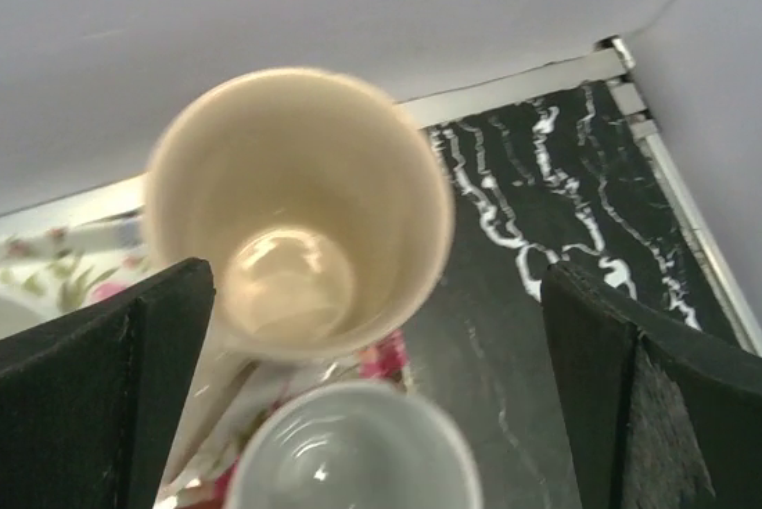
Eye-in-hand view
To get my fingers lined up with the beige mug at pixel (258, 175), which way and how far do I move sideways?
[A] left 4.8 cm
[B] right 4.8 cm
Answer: A
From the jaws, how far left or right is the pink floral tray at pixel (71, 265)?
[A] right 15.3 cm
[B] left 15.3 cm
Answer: B
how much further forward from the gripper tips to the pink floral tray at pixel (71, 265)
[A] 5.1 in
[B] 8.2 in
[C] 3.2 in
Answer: C
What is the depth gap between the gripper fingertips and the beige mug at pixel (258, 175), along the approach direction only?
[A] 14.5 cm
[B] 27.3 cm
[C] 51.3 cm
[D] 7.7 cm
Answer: D
